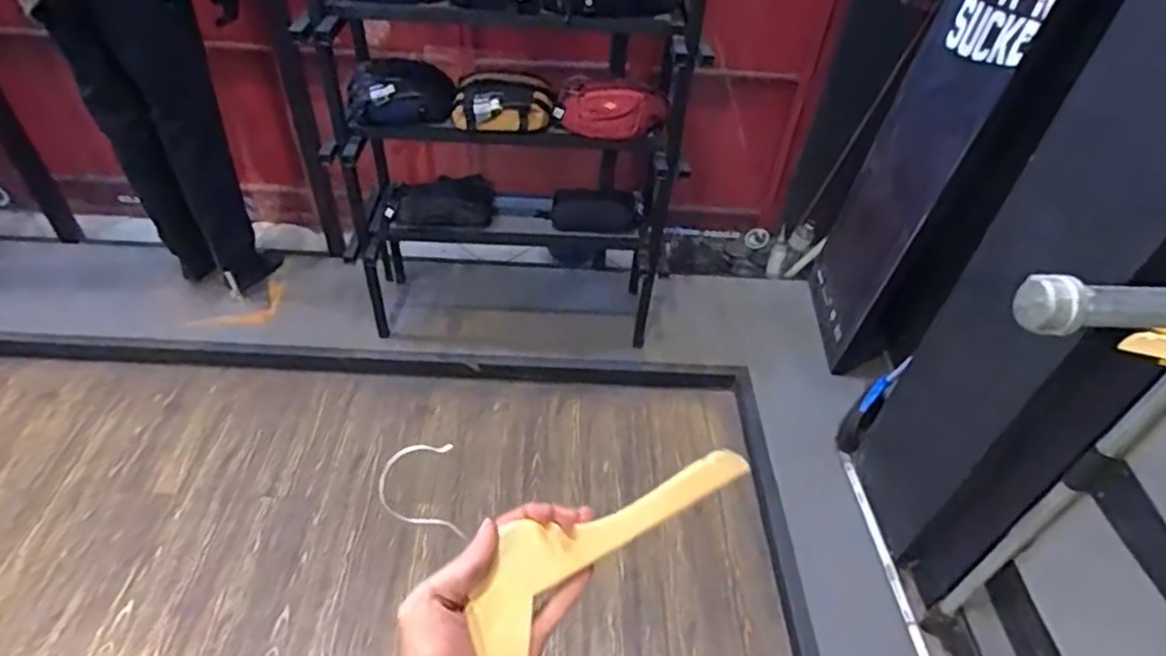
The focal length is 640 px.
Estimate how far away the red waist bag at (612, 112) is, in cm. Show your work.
Edges: (559, 110), (666, 116)
Physical size ≈ 27.2 cm
Size in pixels = sqrt((666 - 559)^2 + (116 - 110)^2) = 107 px
Distance from the camera = focal length * physical size / size in pixels = 640 * 27.2 / 107 = 162.7 cm
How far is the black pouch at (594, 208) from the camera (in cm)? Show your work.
Edges: (550, 210), (640, 213)
Physical size ≈ 26.1 cm
Size in pixels = sqrt((640 - 550)^2 + (213 - 210)^2) = 90 px
Distance from the camera = focal length * physical size / size in pixels = 640 * 26.1 / 90 = 185.6 cm
